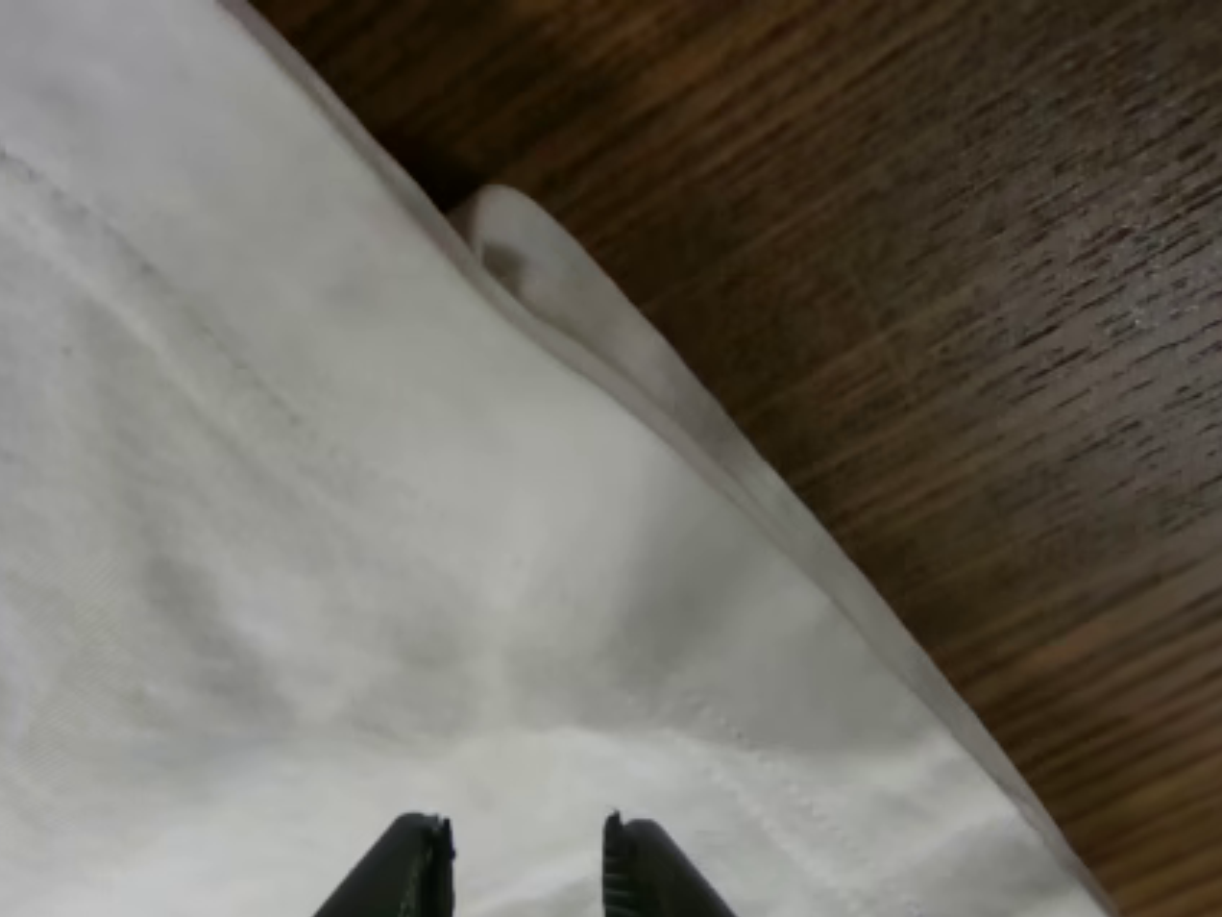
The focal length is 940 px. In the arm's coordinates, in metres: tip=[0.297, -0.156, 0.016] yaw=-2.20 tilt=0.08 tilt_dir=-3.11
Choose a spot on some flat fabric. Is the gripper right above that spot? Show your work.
Flat fabric: pixel (47, 520)
Where the gripper would land: (517, 702)
Gap right in the image ≈ -0.052 m
Gap up in the image ≈ 0.025 m
Image right, in the arm's axes = (cos(yaw), sin(yaw)) = (cos(-2.20), sin(-2.20)) = (-0.589, -0.808)
Image up, in the arm's axes = (-sin(yaw), cos(yaw)) = (0.808, -0.589)
Move = gap right × image right + gap up × image up = -0.052 × (-0.589, -0.808) + 0.025 × (0.808, -0.589) = (0.051, 0.027) m
Goal = tip + move = (0.297, -0.156) + (0.051, 0.027) = (0.348, -0.129) m
Distance to move = √(0.051² + 0.027²) = 0.058 m
Lined up (within 0.02 m)? 0.058 ≥ 0.02, so no
